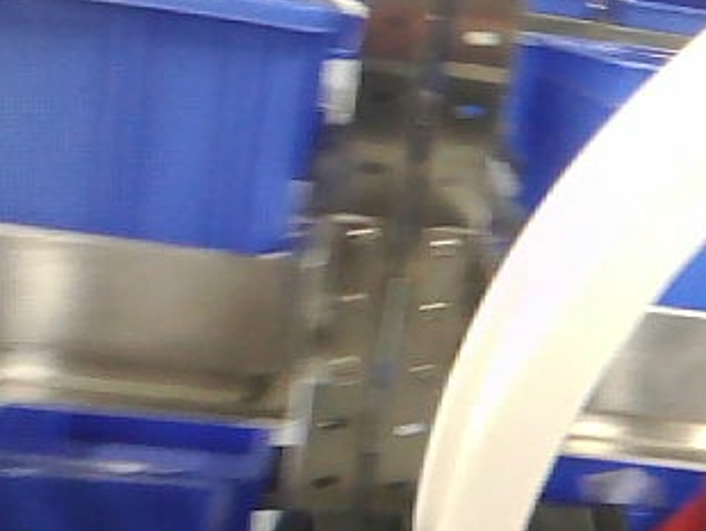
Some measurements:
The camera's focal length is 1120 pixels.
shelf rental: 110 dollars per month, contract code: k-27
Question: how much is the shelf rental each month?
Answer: the shelf rental is 110 dollars per month.

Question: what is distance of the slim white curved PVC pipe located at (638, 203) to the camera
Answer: ~8.0 cm

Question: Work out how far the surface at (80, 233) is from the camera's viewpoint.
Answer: ~66.5 cm

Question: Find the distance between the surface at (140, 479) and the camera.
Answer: ~106.3 cm

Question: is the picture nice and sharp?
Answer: no, it's pretty blurry.

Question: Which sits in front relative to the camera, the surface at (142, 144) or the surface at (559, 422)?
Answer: the surface at (559, 422)

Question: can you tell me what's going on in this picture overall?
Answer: it shows blue plastic bins sitting on metal shelving, with an upright metal post full of slots between them. a smooth, white curved piece cuts across the right side in front of everything.

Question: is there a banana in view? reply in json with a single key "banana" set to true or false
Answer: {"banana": false}

